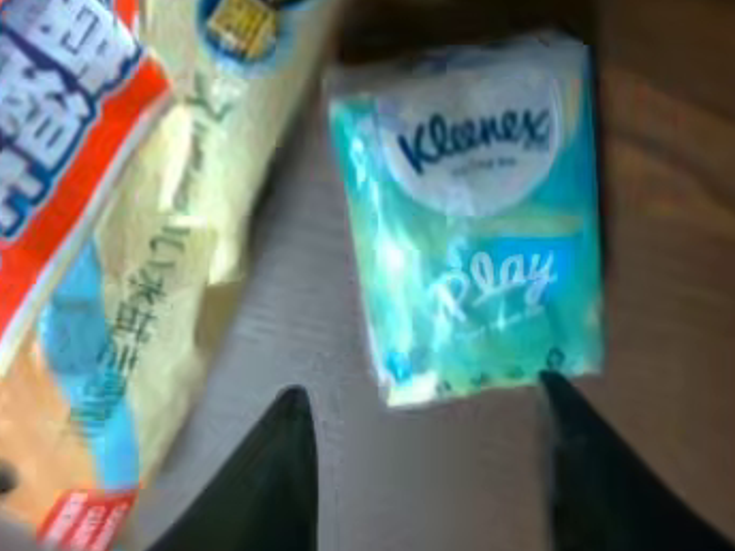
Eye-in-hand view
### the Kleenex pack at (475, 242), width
Around 0.051 metres, I'd say.

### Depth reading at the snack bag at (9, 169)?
Depth: 0.119 metres.

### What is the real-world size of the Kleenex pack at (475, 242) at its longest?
Roughly 0.075 metres.

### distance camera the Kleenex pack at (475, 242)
0.139 metres.

